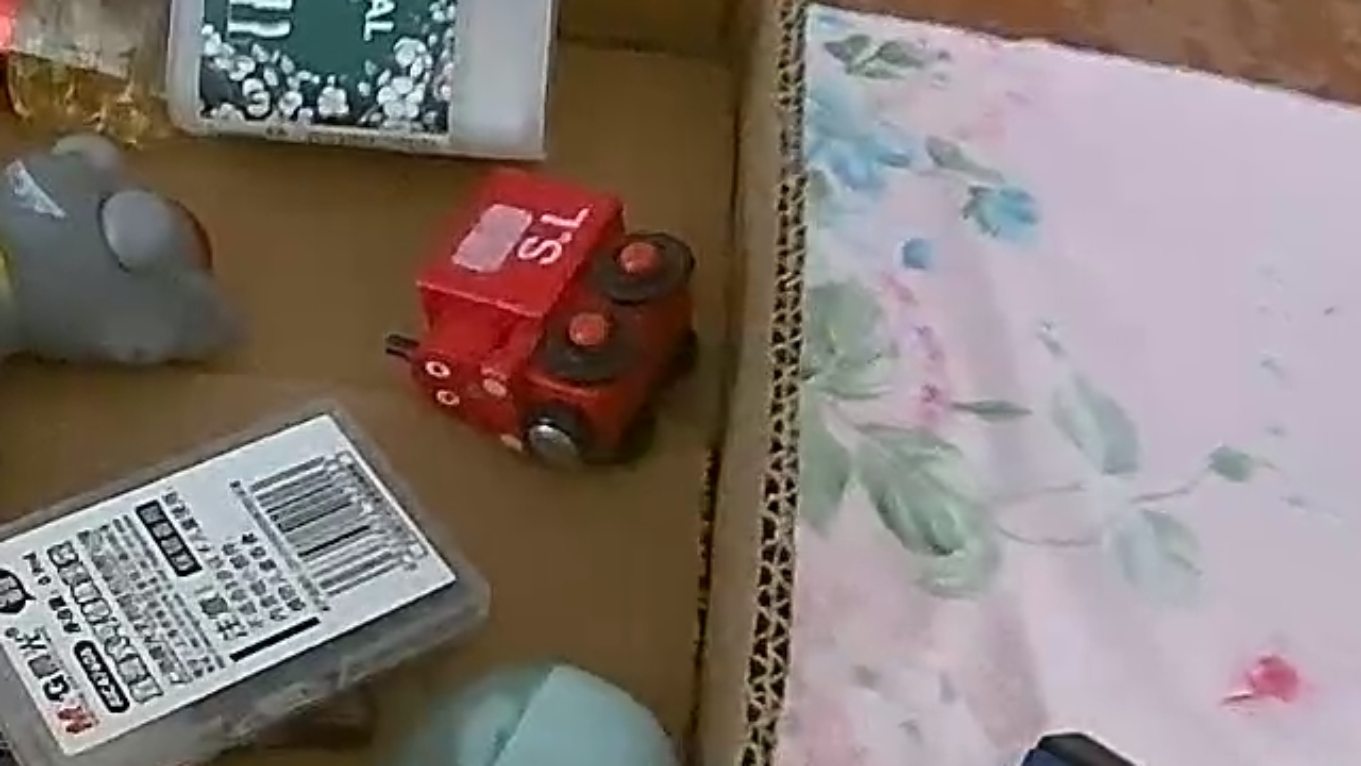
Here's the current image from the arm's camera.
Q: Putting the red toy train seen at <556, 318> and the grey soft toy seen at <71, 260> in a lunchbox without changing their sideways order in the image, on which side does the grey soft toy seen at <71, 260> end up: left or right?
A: Left.
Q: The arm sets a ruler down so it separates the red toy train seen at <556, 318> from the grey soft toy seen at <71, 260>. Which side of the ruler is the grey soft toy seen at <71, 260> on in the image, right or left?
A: Left.
